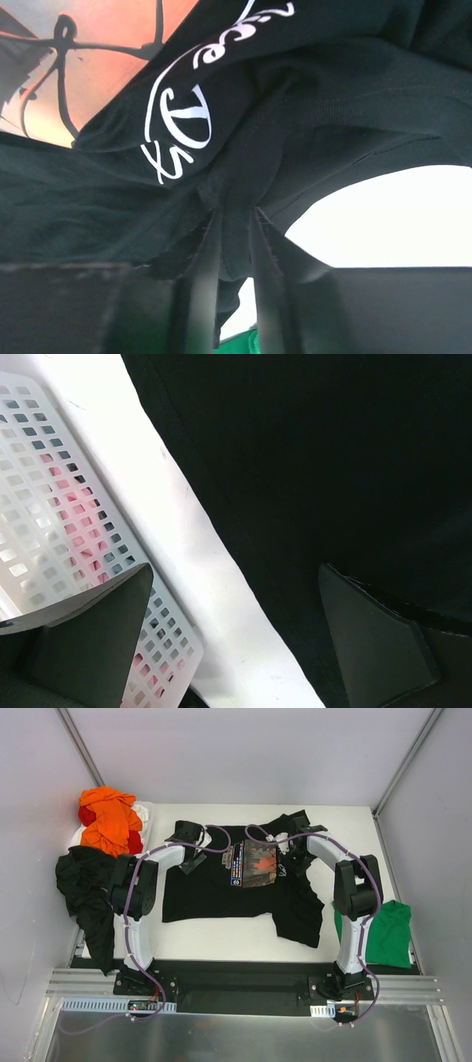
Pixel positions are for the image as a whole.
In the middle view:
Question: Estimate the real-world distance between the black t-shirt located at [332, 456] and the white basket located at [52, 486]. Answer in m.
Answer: 0.188 m.

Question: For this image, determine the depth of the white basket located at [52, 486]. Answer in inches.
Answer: 7.9 in.

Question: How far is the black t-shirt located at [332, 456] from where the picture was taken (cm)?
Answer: 12.1 cm.

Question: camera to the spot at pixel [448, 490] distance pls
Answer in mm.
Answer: 106 mm.

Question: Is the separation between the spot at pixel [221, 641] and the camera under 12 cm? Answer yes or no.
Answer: No.

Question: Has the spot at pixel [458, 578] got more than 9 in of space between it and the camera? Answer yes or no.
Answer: No.

